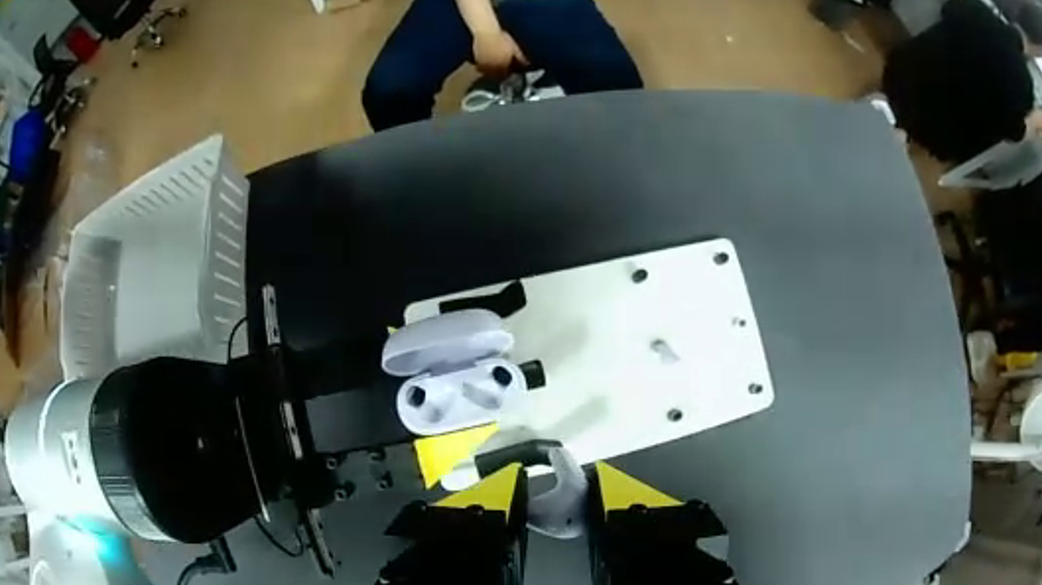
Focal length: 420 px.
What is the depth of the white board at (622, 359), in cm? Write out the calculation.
Real span ≈ 15.9 cm
Edge pixels: (602, 262), (640, 447)
Span in the image = √((640 - 602)² + (447 - 262)²) = 189 px
Depth = focal length · real span / span in the image = 420 · 15.9 / 189 = 35.3 cm
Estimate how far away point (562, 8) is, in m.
0.707
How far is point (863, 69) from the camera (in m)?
1.404
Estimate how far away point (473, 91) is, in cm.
116.9
